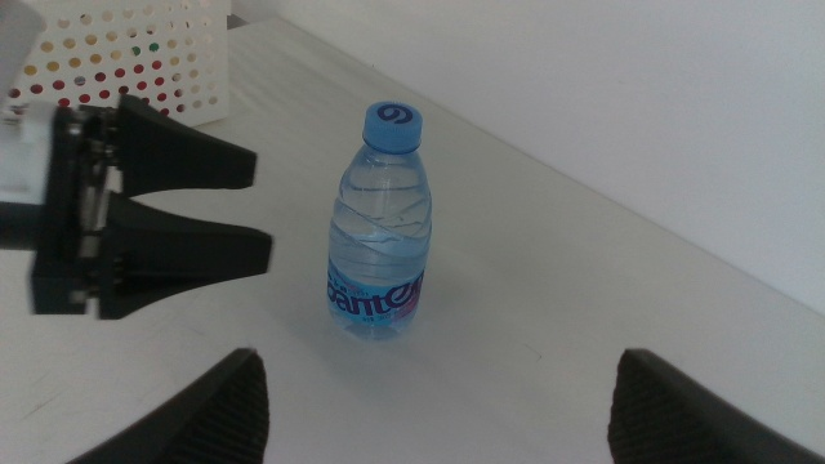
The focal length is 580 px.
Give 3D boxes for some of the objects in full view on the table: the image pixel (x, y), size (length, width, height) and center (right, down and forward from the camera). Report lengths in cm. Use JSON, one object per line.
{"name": "clear plastic water bottle", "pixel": [380, 226], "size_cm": [5.0, 5.0, 16.1], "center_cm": [-1.9, 0.9, 35.9]}

